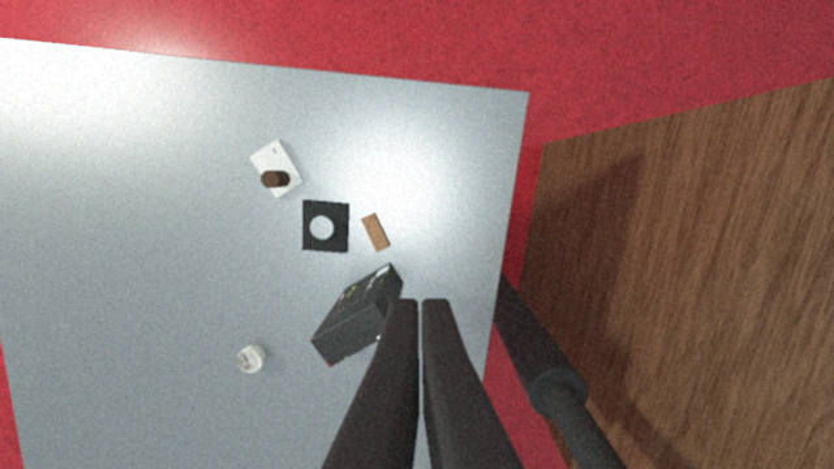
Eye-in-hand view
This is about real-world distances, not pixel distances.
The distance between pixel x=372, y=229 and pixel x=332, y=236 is 5.7 cm.
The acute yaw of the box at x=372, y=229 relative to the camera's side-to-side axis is 66°.
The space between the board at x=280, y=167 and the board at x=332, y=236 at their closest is 2.1 cm.
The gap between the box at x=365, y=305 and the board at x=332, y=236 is 4.6 cm.
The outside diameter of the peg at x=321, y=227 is 3.2 cm.
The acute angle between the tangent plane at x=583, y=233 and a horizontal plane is 90°.
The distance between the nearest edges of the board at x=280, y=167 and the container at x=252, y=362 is 23.8 cm.
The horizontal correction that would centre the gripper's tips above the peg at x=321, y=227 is 14.2 cm.
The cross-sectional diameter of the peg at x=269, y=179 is 2.3 cm.
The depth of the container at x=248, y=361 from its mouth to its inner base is 1.5 cm.
